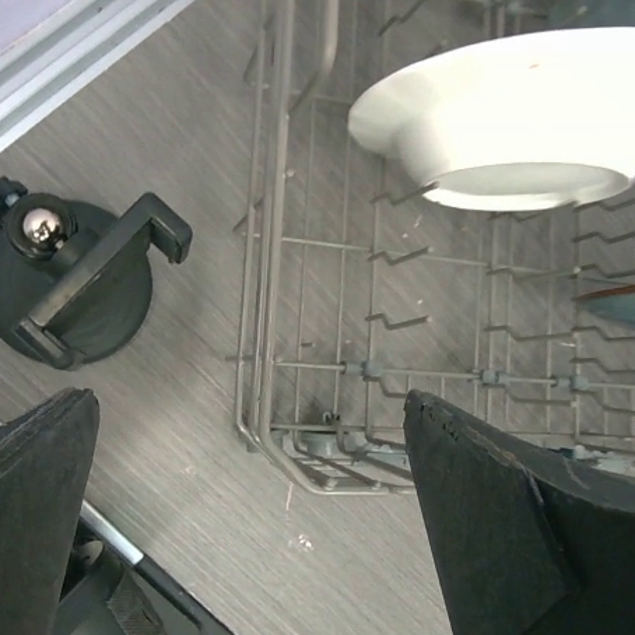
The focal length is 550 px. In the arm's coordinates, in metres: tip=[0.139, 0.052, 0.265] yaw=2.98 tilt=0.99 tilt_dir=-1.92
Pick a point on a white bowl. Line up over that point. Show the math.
White bowl: pixel (541, 119)
Where the gripper would land: (154, 393)
Error right in the image ~ 0.164 m
Error up in the image ~ 0.133 m
Image right, in the arm's axes = (cos(yaw), sin(yaw)) = (cos(2.98), sin(2.98)) = (-0.987, 0.161)
Image up, in the arm's axes = (-sin(yaw), cos(yaw)) = (-0.161, -0.987)
Move = error right * image right + error up * image up = 0.164 * (-0.987, 0.161) + 0.133 * (-0.161, -0.987) = (-0.183, -0.105) m
Target = tip + move = (0.139, 0.052) + (-0.183, -0.105) = (-0.044, -0.053) m
Length of the move = sqrt((-0.183)**2 + (-0.105)**2) = 0.211 m
Lined up already (within 0.02 m)? 0.211 >= 0.02, so no
